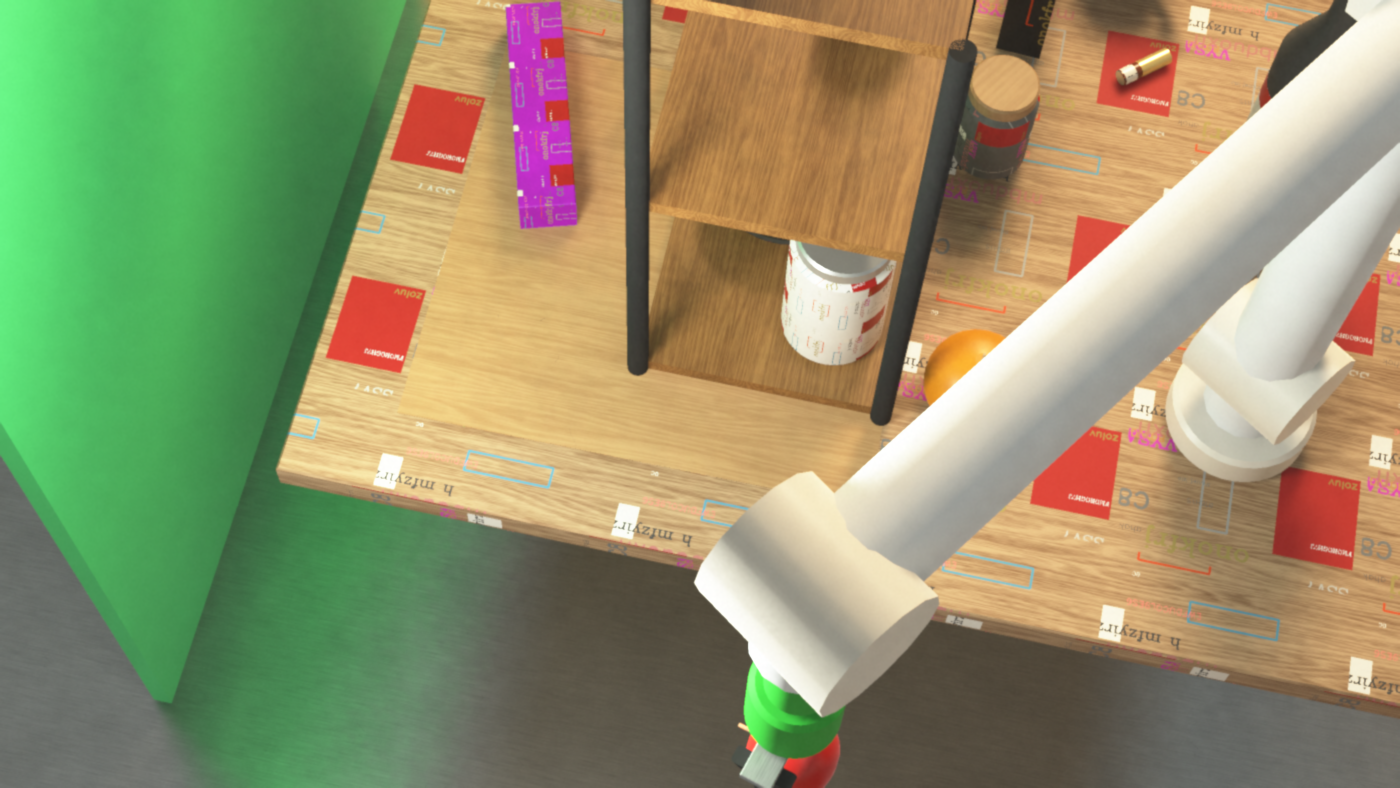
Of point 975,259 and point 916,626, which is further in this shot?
point 975,259

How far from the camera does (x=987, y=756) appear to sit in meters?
2.439

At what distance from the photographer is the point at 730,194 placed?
62.66 inches

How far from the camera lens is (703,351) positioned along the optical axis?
1819mm

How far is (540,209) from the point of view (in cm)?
185.3

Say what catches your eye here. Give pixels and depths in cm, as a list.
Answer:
- box (540, 115): 188.6 cm
- battery (1143, 66): 194.9 cm

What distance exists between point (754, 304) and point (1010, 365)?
0.658 m

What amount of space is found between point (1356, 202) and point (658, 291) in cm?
60.6

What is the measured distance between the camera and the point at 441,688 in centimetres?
245.8

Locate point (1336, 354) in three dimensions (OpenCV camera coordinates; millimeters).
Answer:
(479, -30, 1688)

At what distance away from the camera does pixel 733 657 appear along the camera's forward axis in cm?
248.1

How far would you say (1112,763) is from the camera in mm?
2439

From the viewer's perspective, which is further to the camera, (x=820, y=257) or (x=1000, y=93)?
(x=1000, y=93)

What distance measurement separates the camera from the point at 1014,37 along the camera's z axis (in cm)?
194.8

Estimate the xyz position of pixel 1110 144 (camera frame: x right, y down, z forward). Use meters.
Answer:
(0.353, -0.215, 1.930)

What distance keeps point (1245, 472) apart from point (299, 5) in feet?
3.785

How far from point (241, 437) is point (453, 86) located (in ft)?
2.334
